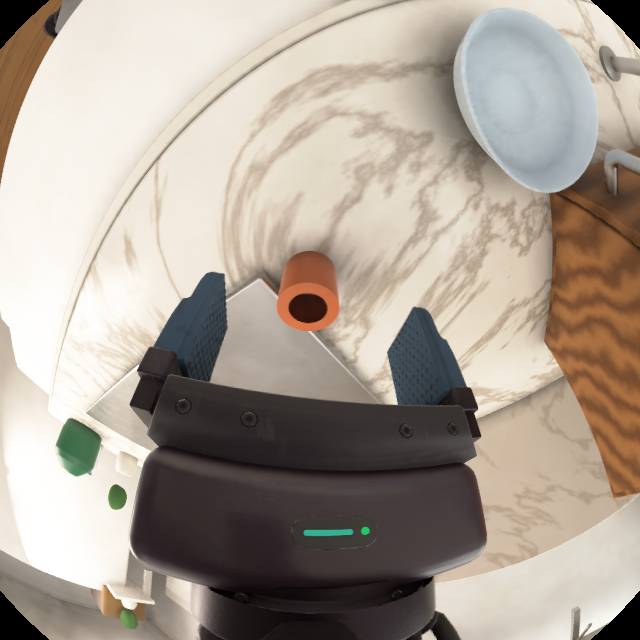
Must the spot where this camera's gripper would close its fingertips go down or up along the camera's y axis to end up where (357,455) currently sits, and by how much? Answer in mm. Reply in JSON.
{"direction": "down", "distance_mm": 35}

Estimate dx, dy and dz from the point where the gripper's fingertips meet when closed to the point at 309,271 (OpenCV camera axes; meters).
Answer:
(-0.006, -0.035, 0.056)

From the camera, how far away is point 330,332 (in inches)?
11.03

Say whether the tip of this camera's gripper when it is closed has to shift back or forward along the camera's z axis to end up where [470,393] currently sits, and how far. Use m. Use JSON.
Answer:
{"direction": "back", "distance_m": 0.046}

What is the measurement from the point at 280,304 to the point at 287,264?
44mm

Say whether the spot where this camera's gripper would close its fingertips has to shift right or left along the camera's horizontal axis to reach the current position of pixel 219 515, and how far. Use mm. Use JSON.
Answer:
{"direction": "left", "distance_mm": 19}

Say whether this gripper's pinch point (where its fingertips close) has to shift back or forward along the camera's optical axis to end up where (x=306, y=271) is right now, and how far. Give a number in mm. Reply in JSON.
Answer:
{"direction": "forward", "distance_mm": 56}

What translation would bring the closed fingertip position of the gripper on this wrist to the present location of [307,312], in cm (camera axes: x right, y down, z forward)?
(-0.9, -0.5, 9.4)

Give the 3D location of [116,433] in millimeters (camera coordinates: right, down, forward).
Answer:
(-753, 420, 653)

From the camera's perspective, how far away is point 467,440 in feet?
0.21

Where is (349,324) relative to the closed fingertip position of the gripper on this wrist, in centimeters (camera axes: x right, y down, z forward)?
(3.4, 0.6, 14.1)

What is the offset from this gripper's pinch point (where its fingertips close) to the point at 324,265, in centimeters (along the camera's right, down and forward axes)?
(0.6, -4.3, 7.0)

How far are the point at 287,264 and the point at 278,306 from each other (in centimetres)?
4.4

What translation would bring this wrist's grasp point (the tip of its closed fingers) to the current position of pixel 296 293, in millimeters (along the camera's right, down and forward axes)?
(-15, -18, 51)

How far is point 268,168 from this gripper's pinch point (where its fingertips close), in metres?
0.12

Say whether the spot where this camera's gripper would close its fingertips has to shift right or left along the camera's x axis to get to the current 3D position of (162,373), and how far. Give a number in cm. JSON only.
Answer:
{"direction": "left", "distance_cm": 4.6}

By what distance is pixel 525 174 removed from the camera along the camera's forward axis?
0.12m

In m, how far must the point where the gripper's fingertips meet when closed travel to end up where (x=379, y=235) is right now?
0.11

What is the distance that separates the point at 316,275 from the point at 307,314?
0.160ft

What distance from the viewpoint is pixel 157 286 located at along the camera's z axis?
23.5 centimetres
